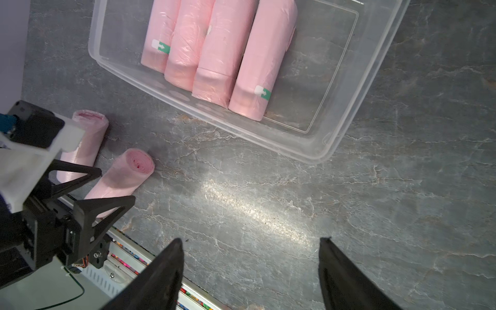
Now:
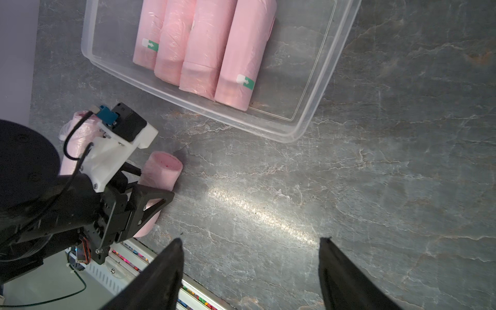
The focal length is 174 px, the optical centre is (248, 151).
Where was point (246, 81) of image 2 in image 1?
[263, 93]
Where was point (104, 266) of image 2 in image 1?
[102, 270]
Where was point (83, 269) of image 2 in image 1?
[79, 272]
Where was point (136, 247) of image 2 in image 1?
[137, 252]
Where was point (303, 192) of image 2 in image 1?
[315, 204]
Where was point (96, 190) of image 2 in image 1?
moved
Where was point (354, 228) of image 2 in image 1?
[364, 242]
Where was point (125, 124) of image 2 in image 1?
moved
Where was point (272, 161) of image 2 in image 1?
[284, 172]
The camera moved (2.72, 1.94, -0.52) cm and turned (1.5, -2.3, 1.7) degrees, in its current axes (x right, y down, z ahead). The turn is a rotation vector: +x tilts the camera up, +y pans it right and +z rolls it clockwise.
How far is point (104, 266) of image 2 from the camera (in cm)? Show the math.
In image 1: (102, 270)
Lens distortion: small, but non-square pixels can throw off triangulation
Depth ≈ 37.1 cm
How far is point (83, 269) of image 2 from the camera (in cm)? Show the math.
In image 1: (79, 272)
Lens distortion: small, but non-square pixels can throw off triangulation
Depth ≈ 39.5 cm
